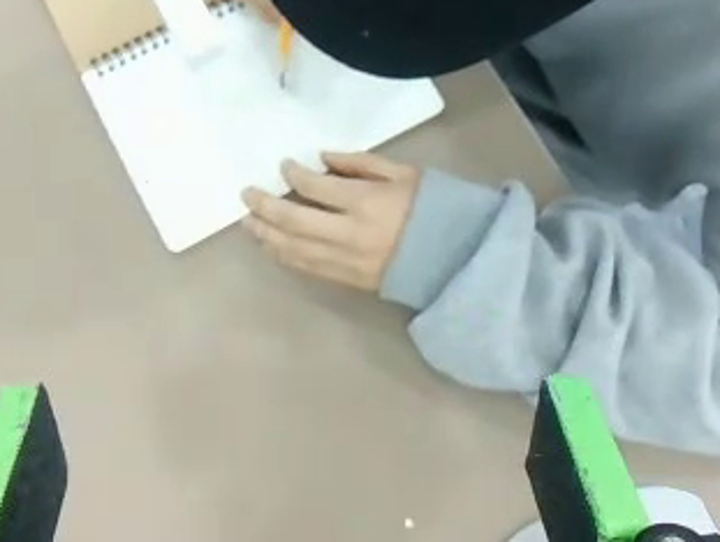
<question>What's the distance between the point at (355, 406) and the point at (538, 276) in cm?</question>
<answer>14.2 cm.</answer>
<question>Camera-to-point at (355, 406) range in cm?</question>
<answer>53.1 cm.</answer>
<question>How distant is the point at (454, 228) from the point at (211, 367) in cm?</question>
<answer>17.6 cm.</answer>
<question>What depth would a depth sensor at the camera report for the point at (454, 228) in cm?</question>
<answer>48.9 cm.</answer>
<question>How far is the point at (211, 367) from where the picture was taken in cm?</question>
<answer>52.6 cm.</answer>
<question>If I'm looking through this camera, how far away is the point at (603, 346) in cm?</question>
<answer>48.5 cm.</answer>
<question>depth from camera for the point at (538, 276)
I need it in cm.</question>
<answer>49.0 cm.</answer>
